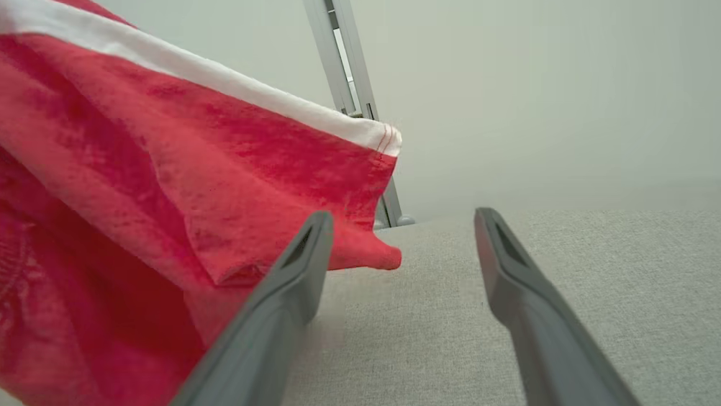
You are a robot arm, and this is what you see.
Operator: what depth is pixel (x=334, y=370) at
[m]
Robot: Close to 0.293 m.
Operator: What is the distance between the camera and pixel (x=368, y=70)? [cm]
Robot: Its depth is about 69.2 cm.
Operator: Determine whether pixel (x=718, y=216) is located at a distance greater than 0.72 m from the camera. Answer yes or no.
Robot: no
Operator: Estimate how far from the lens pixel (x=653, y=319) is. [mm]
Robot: It's 246 mm away.
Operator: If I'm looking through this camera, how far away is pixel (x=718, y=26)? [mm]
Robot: 537 mm or so.
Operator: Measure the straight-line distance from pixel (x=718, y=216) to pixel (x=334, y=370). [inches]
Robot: Around 16.2 in.
